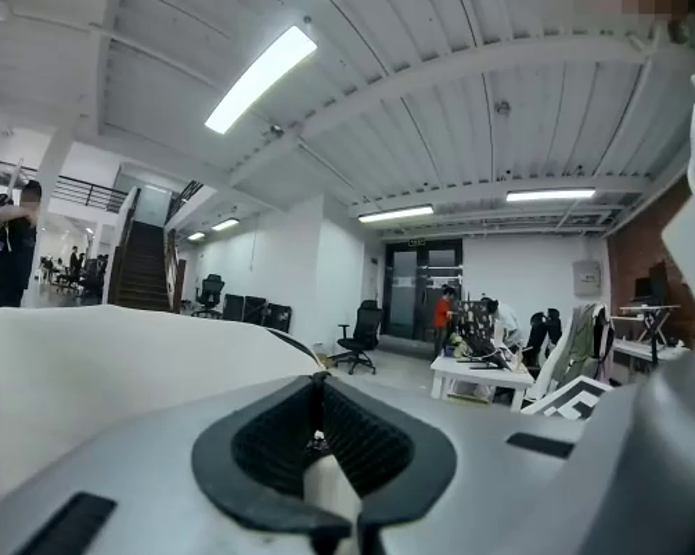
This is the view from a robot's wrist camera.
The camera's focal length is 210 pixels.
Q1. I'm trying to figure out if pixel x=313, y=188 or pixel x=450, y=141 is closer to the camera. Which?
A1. pixel x=450, y=141

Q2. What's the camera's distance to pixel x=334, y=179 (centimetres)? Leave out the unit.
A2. 294

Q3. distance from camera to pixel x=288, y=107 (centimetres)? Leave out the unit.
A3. 162

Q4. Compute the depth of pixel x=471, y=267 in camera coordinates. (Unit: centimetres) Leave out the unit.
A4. 403

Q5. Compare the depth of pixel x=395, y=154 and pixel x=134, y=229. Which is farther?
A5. pixel x=134, y=229

